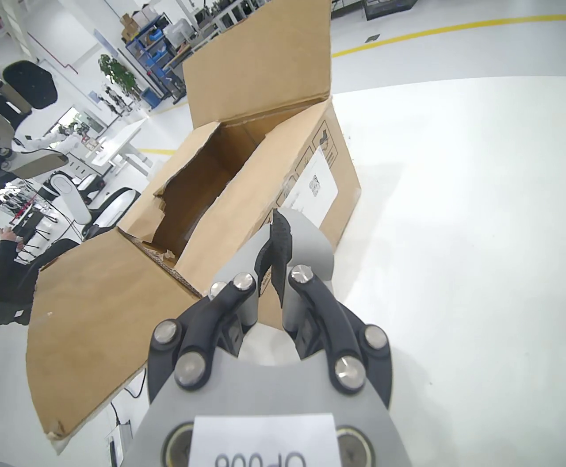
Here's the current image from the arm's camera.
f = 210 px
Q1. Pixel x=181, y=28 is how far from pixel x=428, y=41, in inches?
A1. ~205 in

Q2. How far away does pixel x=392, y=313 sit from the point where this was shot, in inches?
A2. ~9 in

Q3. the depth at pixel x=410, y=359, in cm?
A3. ~20 cm

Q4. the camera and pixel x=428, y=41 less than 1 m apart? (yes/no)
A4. no

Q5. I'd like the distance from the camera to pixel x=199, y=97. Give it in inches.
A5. ~15 in

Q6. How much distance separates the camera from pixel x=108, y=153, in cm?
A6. ~196 cm

